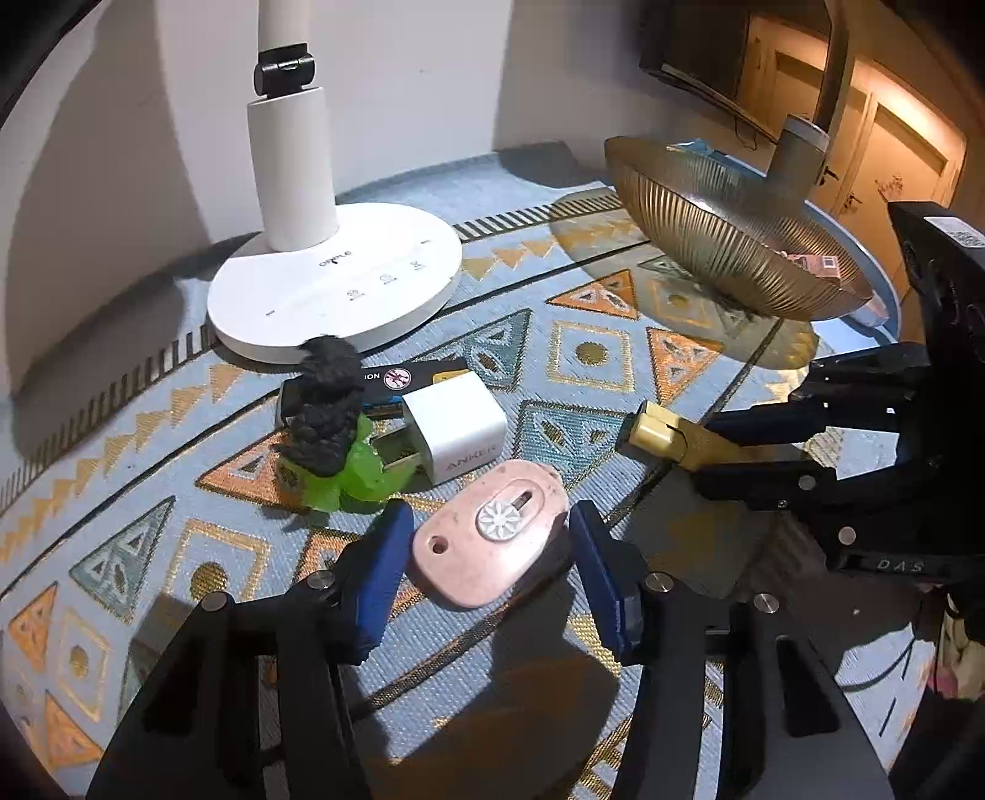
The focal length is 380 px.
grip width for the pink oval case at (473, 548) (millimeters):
33
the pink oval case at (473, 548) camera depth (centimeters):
11
